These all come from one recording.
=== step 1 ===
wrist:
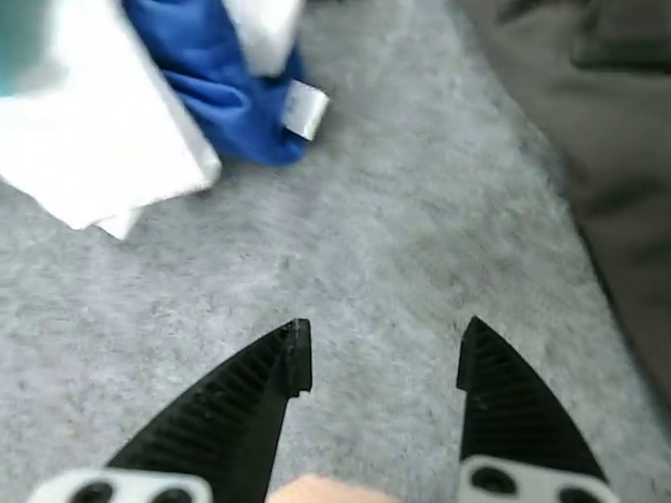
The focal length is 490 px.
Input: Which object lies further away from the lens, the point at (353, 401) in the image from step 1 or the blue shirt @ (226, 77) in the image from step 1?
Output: the point at (353, 401) in the image from step 1
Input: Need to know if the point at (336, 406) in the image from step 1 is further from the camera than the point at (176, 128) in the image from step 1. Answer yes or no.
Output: yes
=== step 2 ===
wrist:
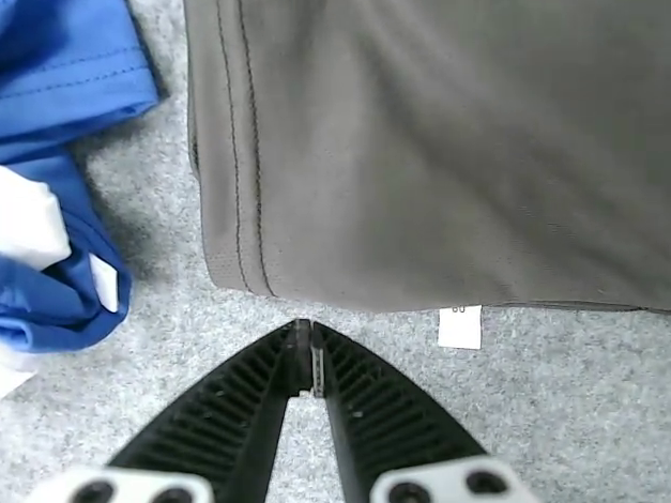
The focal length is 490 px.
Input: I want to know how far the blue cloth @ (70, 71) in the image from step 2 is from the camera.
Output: 5.6 inches
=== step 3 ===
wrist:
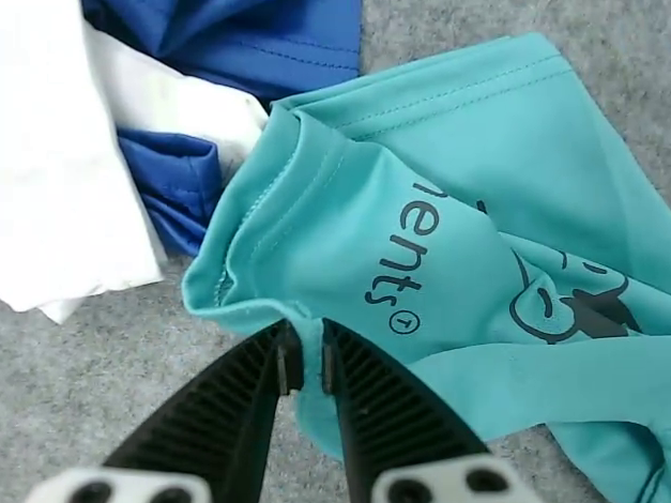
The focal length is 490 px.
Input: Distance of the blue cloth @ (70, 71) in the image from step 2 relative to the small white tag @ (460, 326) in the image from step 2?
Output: 6.1 inches
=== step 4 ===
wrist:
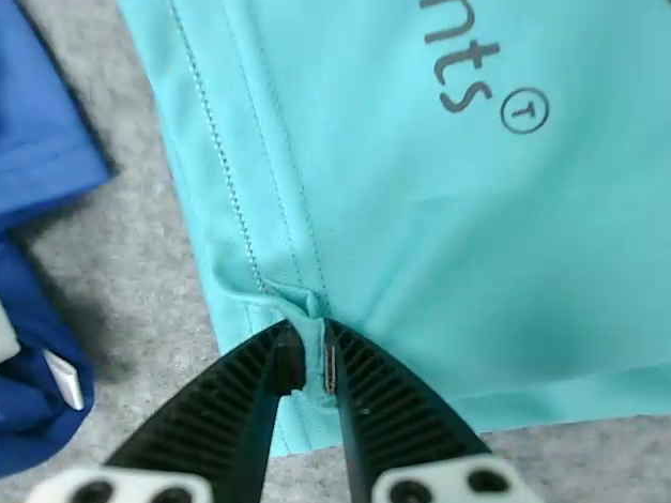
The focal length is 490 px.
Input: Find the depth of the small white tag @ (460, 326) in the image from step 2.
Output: 7.2 inches
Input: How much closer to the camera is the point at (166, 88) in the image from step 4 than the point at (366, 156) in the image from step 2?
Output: 1.4 inches
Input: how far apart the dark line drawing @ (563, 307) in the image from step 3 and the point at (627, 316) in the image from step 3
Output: 0.9 inches
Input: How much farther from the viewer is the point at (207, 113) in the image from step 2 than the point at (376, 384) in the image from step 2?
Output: 1.9 inches
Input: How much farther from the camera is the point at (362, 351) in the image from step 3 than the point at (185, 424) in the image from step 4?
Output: 1.0 inches
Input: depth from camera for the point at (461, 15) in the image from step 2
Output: 5.9 inches
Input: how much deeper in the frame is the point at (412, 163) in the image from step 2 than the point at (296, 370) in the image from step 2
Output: 1.5 inches
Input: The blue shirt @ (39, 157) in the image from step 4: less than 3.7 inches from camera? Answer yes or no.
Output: no
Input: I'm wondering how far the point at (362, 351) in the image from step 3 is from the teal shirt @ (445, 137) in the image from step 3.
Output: 3.5 inches
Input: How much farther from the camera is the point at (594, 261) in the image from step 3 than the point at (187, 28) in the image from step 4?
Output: 2.3 inches
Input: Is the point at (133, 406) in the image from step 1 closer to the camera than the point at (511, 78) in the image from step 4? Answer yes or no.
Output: no
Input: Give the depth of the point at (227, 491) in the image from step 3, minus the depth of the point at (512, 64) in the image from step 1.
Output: -3.6 inches
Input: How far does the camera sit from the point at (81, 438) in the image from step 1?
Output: 7.9 inches
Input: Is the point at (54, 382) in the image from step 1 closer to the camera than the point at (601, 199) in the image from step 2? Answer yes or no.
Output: no
